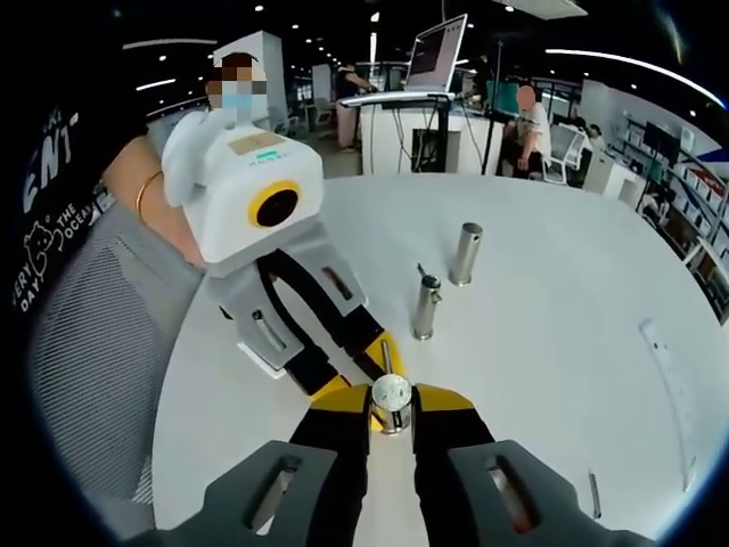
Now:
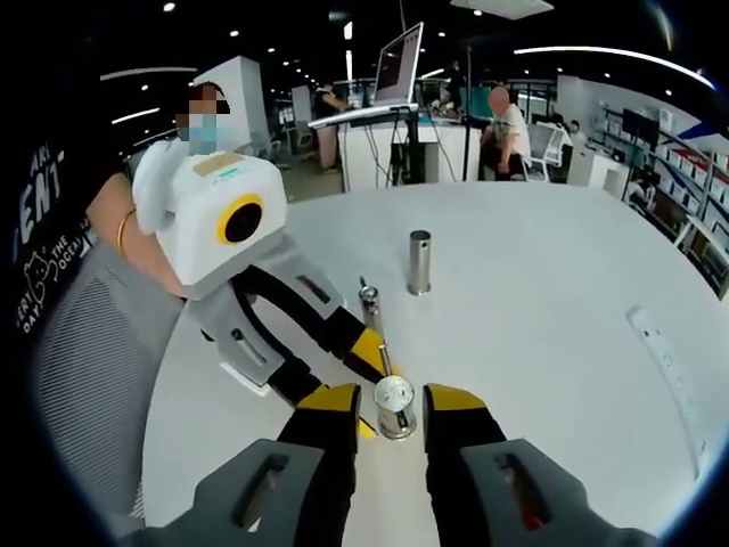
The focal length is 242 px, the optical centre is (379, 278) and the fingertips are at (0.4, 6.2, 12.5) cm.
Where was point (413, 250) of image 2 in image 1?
[463, 241]
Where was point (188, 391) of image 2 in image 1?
[203, 372]
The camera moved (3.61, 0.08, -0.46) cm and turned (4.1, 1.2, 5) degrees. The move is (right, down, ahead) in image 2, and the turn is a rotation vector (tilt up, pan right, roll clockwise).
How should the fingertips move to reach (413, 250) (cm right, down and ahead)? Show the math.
In image 1: (463, 241)
Lens distortion: small
With the camera's turn undone = (463, 241) rotated by (-4.1, -1.2, -5) degrees = (454, 252)
Parallax in x = 454 - 413 = 41 px
Pixels from centre = 454 - 379 = 75 px
Depth = (focal length * move right - pixels from centre * move ahead) / parallax = (242 * 3.61 - 75 * (-0.46)) / 41 = (873.62 - (-34.5)) / 41 = 908.12 / 41 = 22.1 cm
Right of the camera = (x - centre x) * depth / focal length = (413 - 379) * 22.1 / 242 = 3.1 cm
Down from the camera = (y - centre y) * depth / focal length = (250 - 278) * 22.1 / 242 = -2.6 cm
Offset = (right, down, depth) - fingertips = (3.1, -2.6, 22.1) - (0.4, 6.2, 12.5) = (2.7, -8.8, 9.6) cm
Is that point where the fingertips would close? no
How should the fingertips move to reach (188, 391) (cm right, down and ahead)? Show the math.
In image 1: (203, 372)
Lens distortion: too large to triangulate
Depth by eye ~ 16.2 cm
Right of the camera ~ -18.9 cm
Down from the camera ~ 11.2 cm
Offset = (right, down, depth) - fingertips = (-18.9, 11.2, 16.2) - (0.4, 6.2, 12.5) = (-19.3, 5.0, 3.7) cm
Is that point where the fingertips would close? no
